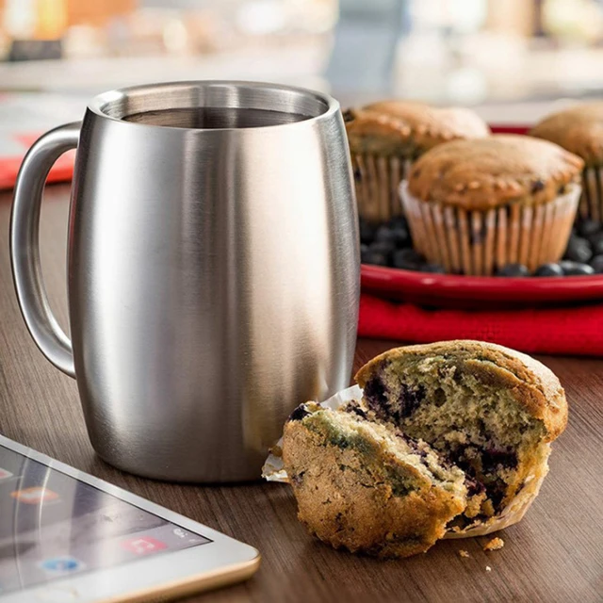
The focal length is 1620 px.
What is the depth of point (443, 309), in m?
0.65
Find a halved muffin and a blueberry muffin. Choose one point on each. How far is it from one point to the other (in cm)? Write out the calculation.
Halved muffin: at (473, 418), depth ≈ 45.7 cm
Blueberry muffin: at (425, 448), depth ≈ 45.1 cm
Offset in the image plane ≈ 1.6 cm
Depth offset = 45.7 − 45.1 = 0.6 cm
Total distance = √(offset in the image plane² + depth offset²) = √(1.6² + 0.6²) = 1.7 cm
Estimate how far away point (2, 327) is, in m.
0.62
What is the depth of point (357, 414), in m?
0.46
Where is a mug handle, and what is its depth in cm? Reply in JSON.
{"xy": [31, 244], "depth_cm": 49.9}
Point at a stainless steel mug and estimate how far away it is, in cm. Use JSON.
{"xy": [197, 268], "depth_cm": 45.4}
